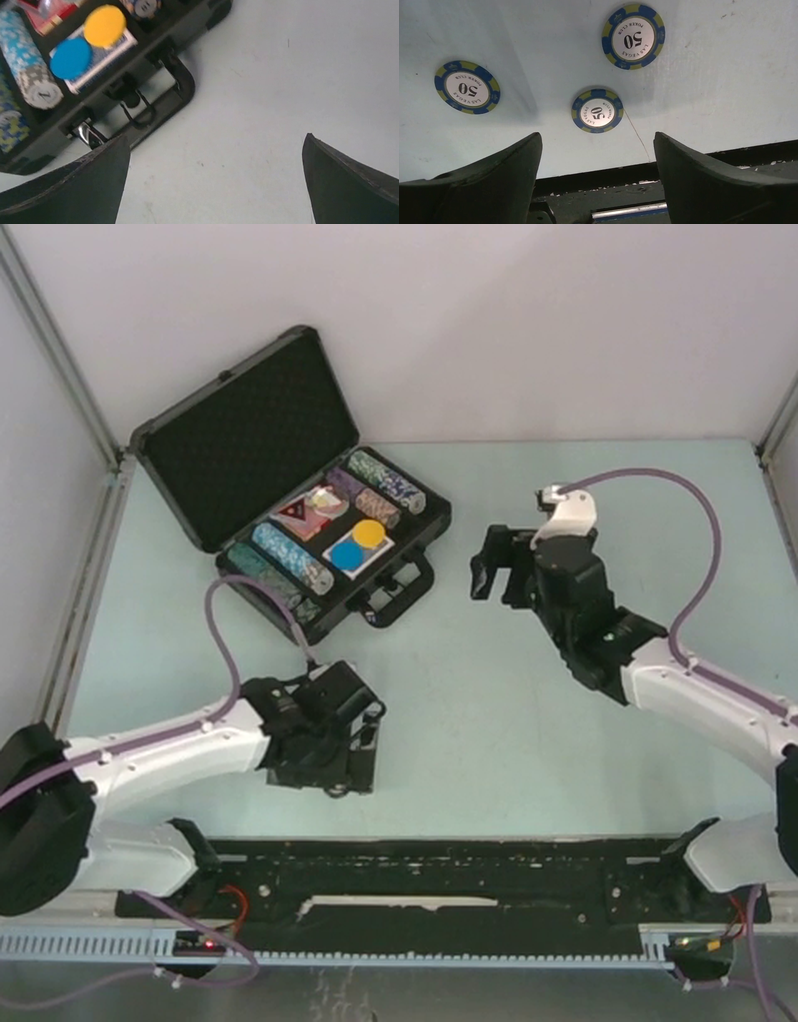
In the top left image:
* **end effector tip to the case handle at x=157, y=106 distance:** 21.0 cm
